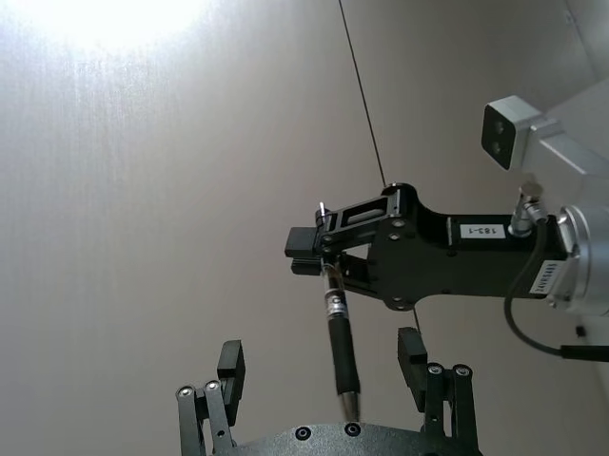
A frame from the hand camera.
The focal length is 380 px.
- more distant: point column 207, row 278 or point column 191, row 14: point column 191, row 14
- how much farther point column 425, row 125 is than point column 432, row 290 (centimeters): 45.0
- point column 28, row 90 or point column 468, row 259 farther away: point column 28, row 90
- point column 508, row 294 z distance from camera (centimeters): 22.6
- direct distance point column 207, row 278–point column 191, row 14 (centimeters): 36.0
